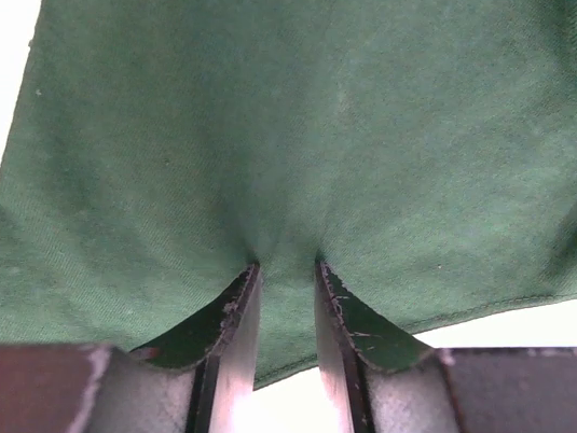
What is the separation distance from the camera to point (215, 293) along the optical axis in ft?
0.49

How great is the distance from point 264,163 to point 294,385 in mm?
101

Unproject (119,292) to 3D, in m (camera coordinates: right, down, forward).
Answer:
(-0.059, 0.027, 0.146)

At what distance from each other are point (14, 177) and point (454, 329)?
0.16 meters

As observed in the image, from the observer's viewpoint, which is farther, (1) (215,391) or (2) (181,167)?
(2) (181,167)

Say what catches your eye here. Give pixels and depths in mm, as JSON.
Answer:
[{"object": "green sleeve", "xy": [297, 122], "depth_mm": 119}]

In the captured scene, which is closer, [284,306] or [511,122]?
[511,122]

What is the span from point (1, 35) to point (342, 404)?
11.5 centimetres

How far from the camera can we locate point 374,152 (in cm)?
12.5

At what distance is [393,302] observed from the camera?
0.15m

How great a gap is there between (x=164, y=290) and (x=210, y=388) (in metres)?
0.09

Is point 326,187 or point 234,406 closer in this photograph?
point 234,406

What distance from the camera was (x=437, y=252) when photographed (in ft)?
0.48

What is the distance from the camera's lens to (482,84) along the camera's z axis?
11.9cm

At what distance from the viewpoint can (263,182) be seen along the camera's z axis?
129 millimetres

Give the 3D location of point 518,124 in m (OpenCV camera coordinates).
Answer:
(0.069, -0.028, 0.126)

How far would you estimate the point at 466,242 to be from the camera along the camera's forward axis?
14.4cm

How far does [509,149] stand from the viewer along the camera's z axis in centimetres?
12.9
